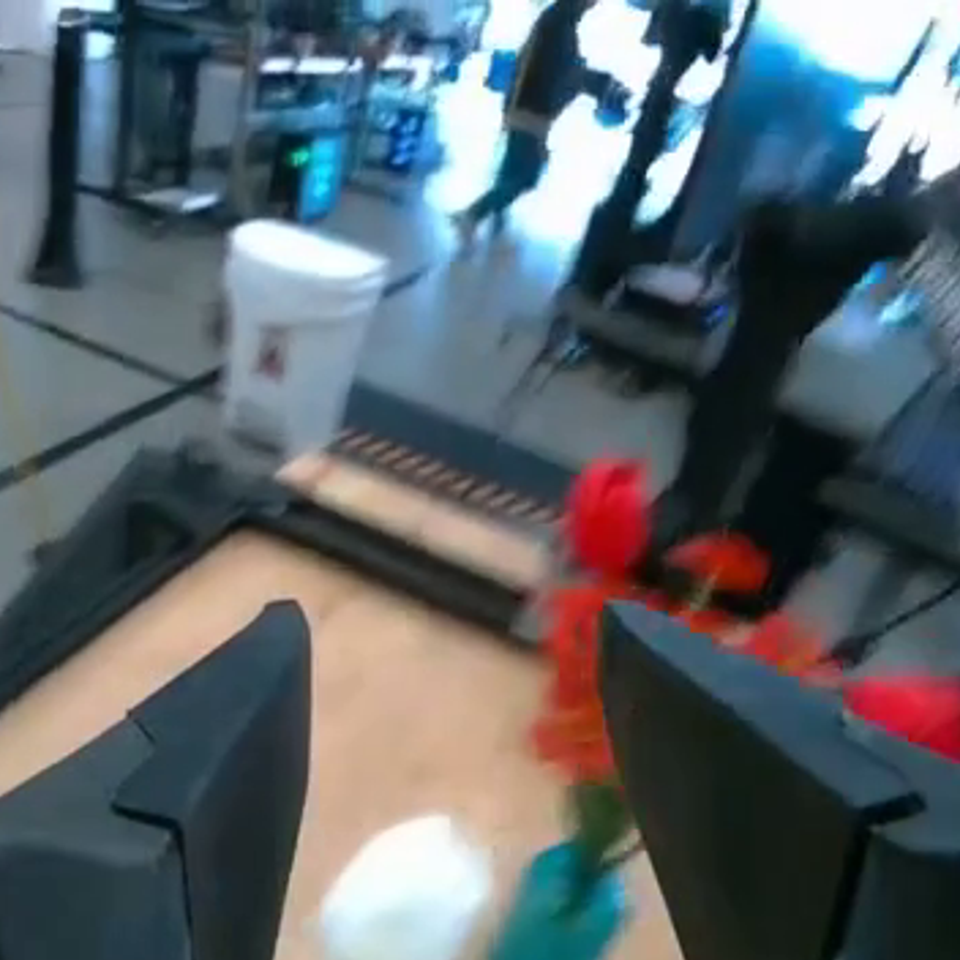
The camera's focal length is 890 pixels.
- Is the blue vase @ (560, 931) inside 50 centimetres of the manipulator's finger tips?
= yes
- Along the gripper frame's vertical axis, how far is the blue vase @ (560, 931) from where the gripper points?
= down by 29.0 centimetres
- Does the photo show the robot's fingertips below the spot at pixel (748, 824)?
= no
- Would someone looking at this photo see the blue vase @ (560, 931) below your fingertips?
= yes
